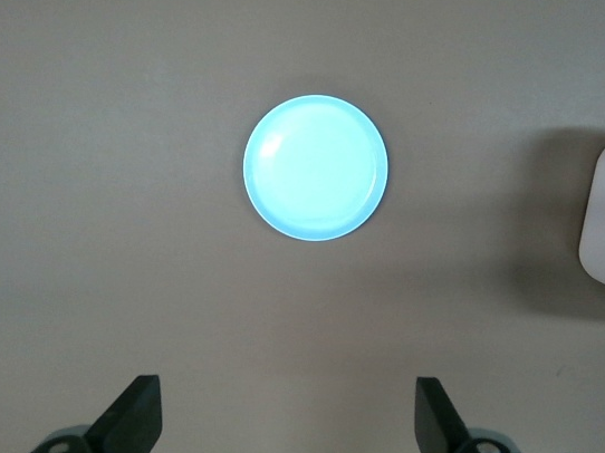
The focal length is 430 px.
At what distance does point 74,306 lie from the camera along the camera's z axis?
61.5cm

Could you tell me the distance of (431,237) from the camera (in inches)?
22.90

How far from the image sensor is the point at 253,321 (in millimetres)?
607

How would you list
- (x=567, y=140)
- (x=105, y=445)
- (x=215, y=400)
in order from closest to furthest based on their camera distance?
1. (x=105, y=445)
2. (x=567, y=140)
3. (x=215, y=400)

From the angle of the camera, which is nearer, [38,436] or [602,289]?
[602,289]

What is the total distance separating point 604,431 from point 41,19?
0.959 metres

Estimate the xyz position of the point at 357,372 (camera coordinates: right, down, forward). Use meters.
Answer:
(0.079, 0.209, 0.611)

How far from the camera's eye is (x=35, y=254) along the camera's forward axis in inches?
23.90

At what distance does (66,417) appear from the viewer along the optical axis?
63.8 cm

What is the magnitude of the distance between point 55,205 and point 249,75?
318 mm

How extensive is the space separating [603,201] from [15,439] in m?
0.879

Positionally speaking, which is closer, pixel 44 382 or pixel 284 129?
pixel 284 129

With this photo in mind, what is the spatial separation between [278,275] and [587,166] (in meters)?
0.438

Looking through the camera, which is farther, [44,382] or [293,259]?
[44,382]

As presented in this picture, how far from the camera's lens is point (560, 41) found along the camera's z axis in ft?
1.780

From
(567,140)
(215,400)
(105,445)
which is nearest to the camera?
(105,445)

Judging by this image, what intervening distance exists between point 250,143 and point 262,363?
0.307 meters

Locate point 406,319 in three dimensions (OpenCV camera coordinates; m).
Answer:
(0.146, 0.131, 0.598)

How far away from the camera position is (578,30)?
54.0cm

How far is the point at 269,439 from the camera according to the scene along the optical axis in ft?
2.068

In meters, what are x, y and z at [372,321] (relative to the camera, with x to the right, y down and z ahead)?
(0.098, 0.134, 0.600)

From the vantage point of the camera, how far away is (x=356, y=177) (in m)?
0.570

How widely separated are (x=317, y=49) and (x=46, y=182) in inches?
15.88
